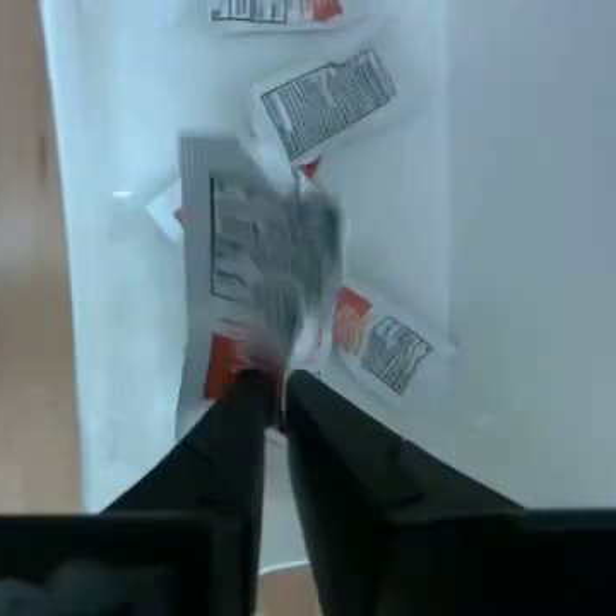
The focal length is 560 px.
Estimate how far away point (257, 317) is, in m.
0.110
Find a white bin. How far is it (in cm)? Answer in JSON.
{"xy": [503, 197], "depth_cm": 16.8}
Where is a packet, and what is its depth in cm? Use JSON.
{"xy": [394, 349], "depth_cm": 19.4}
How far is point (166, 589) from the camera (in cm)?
3.6
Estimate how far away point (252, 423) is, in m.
0.080
